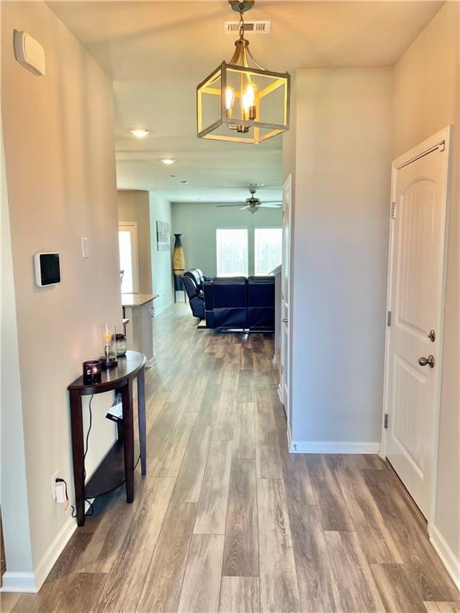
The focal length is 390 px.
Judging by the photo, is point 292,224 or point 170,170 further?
point 170,170

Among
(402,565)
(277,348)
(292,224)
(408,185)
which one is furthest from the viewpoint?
(277,348)

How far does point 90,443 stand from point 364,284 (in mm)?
2051

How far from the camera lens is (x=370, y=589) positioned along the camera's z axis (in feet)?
5.62

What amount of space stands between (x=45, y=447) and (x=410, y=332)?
6.71 feet

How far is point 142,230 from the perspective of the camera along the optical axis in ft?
27.0

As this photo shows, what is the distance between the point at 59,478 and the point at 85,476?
24 centimetres

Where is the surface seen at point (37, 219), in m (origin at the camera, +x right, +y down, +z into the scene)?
(-0.84, -0.38, 1.73)

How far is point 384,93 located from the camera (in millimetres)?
2568

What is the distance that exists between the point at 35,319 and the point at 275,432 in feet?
7.10

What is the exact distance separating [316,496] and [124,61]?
290 cm

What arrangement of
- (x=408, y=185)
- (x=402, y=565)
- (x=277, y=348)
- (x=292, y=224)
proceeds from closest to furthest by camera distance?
(x=402, y=565), (x=408, y=185), (x=292, y=224), (x=277, y=348)

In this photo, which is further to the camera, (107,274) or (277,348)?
(277,348)

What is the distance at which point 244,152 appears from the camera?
16.1 ft

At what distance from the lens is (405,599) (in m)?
1.66

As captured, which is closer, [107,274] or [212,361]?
[107,274]

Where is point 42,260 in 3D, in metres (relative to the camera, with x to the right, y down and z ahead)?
(-0.83, -0.20, 1.74)

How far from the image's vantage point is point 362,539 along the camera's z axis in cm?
201

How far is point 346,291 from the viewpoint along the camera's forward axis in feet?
8.95

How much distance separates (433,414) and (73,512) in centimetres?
195

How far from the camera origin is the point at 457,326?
5.88 ft

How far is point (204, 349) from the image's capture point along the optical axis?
5875 mm

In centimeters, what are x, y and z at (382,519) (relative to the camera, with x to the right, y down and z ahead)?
(83, 117, 216)
